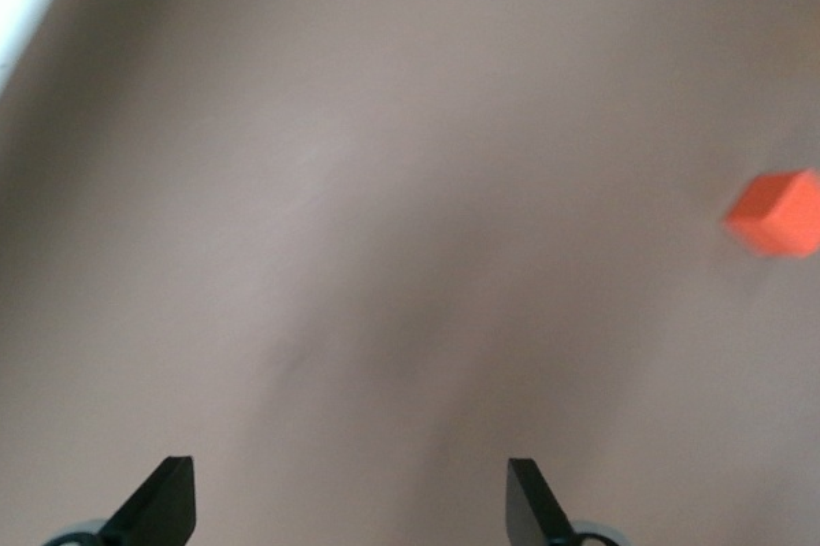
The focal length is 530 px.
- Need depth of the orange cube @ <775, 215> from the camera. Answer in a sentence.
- The distance from the camera to the orange cube @ <775, 215> is 407 mm.
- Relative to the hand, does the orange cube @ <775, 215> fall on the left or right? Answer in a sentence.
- The lateral correction needed for the orange cube @ <775, 215> is to the right.
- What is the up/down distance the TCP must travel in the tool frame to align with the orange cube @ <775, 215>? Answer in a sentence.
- In the gripper's frame, the orange cube @ <775, 215> sits relative to its pointing line, up or down, at 83 mm up.
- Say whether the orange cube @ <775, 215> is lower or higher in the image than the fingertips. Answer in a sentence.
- In the image, the orange cube @ <775, 215> appears higher than the fingertips.
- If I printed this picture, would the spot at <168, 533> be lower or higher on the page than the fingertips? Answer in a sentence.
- In the picture, the spot at <168, 533> appears lower than the fingertips.
